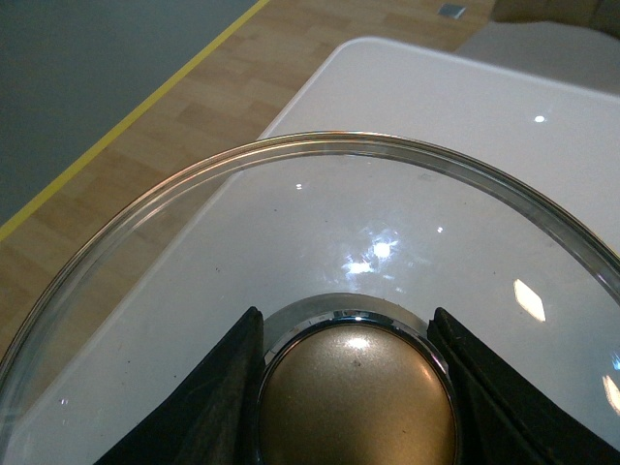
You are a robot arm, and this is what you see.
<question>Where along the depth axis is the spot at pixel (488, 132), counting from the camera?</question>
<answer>42.3 centimeters, roughly.</answer>
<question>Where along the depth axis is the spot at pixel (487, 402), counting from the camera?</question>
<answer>6.9 centimeters, roughly.</answer>
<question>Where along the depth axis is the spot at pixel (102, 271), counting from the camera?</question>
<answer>15.5 centimeters, roughly.</answer>
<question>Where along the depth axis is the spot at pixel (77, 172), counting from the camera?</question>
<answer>143.6 centimeters, roughly.</answer>
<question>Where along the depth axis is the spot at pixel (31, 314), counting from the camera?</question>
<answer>13.9 centimeters, roughly.</answer>
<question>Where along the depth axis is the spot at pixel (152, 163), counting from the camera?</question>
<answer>148.3 centimeters, roughly.</answer>
